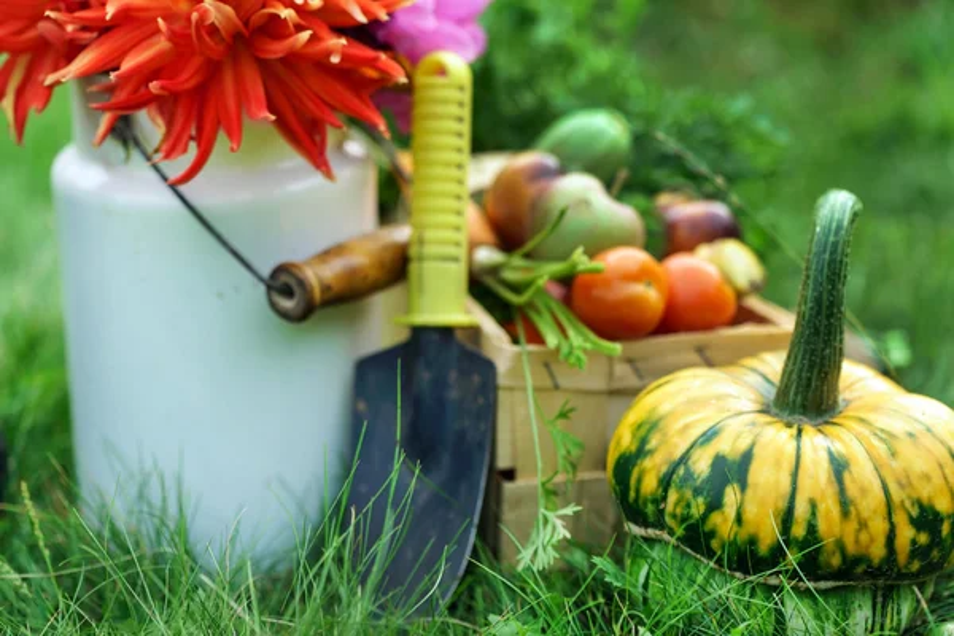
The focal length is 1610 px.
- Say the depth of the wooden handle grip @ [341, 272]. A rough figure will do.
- 90 cm
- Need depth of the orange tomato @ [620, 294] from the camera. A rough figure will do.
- 91 cm
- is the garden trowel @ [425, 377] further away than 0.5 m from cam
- yep
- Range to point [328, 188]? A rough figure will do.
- 93 cm
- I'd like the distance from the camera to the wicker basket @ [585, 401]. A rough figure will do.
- 93 cm
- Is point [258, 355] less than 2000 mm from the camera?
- yep
